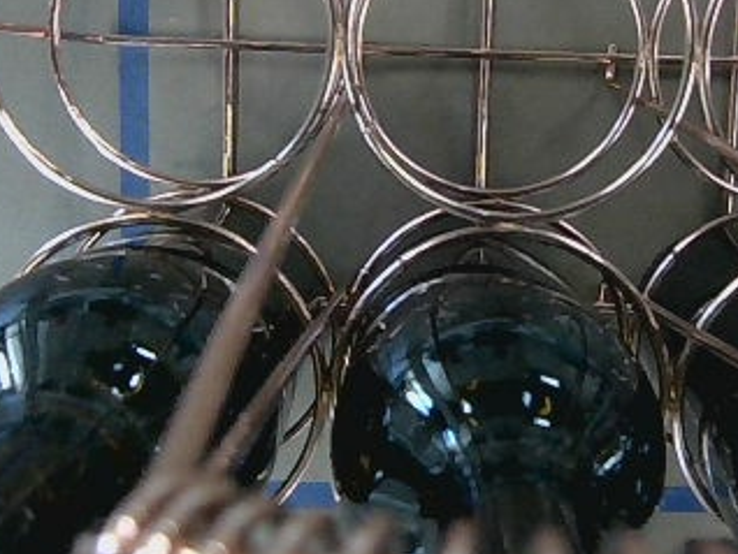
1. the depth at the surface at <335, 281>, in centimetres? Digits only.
37.9
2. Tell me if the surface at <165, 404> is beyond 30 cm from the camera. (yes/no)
No.
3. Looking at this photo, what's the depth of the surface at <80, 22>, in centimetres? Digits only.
36.9
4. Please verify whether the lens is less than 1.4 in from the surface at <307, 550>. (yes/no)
No.
